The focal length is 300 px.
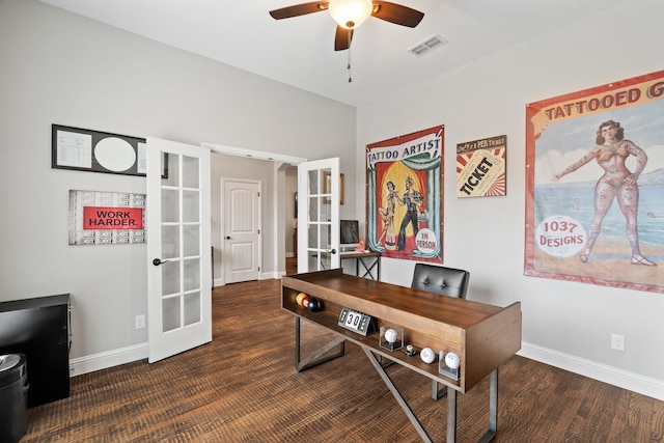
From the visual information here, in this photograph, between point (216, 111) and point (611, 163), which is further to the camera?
point (216, 111)

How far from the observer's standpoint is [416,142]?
389 cm

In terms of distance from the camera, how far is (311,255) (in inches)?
163

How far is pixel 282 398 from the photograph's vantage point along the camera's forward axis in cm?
220

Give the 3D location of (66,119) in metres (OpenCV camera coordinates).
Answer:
(-2.18, -0.84, 2.49)

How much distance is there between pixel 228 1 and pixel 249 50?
2.36 feet

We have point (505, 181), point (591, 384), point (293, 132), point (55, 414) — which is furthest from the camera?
point (293, 132)

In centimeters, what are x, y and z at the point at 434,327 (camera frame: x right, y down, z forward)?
(48, 50, 142)

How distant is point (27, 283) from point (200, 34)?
8.33 ft

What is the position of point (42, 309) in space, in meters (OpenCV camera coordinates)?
(-2.02, 0.61, 2.11)

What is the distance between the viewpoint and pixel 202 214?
3.14 m

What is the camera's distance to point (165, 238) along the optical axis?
2889mm

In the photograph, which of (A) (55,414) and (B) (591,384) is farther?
(B) (591,384)

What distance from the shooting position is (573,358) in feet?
8.62

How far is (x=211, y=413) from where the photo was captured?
2043 millimetres

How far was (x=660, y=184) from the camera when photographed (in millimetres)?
2223

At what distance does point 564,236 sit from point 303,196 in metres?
2.89

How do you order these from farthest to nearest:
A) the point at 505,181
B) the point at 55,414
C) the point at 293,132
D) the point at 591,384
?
the point at 293,132 > the point at 505,181 > the point at 591,384 > the point at 55,414

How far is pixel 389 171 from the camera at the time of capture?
13.9 ft

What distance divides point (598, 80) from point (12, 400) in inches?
182

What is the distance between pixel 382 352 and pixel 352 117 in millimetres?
3840

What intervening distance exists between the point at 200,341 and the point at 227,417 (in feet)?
4.24

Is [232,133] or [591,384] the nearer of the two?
[591,384]
